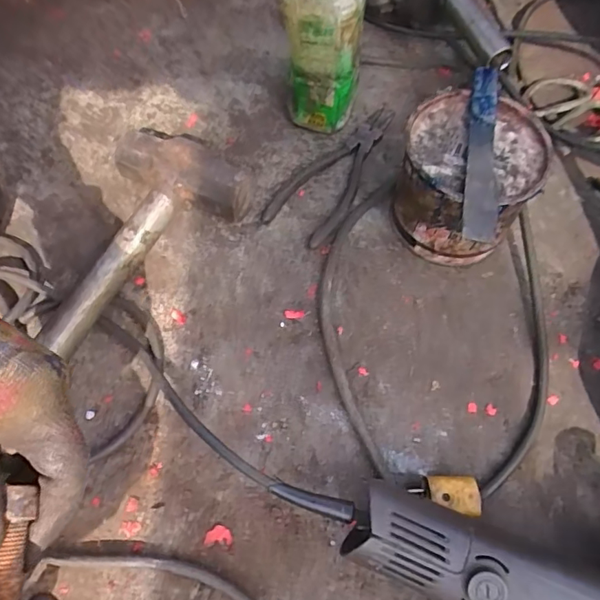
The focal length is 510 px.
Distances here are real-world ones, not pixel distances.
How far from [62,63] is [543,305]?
61.1cm

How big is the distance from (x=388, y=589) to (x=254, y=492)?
0.395ft

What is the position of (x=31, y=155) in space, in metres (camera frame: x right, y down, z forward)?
(-0.294, -0.158, 0.557)

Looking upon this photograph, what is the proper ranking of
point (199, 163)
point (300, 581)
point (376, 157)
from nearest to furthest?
point (300, 581)
point (199, 163)
point (376, 157)

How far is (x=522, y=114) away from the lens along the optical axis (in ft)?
1.428

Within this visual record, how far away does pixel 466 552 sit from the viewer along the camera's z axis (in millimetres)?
321

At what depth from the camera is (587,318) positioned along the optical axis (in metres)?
0.467

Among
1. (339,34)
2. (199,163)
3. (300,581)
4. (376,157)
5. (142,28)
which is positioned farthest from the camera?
(142,28)

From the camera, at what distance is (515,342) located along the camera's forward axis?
45.6cm

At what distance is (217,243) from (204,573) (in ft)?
0.940

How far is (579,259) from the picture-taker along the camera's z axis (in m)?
0.494

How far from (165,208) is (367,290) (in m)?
0.204

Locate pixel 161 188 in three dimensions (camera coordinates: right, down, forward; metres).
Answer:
(-0.133, -0.107, 0.487)

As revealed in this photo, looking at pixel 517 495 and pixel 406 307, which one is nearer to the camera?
pixel 517 495

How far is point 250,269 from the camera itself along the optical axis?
48.9cm

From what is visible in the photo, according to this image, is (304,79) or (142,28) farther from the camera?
(142,28)

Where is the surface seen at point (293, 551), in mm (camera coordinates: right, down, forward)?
(-5, 189, 383)

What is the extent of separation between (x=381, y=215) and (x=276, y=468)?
0.866 feet

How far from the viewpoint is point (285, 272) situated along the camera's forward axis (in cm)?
49.4

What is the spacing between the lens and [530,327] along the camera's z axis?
0.461 metres

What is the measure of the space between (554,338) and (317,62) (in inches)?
13.12

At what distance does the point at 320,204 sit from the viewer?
0.521 m
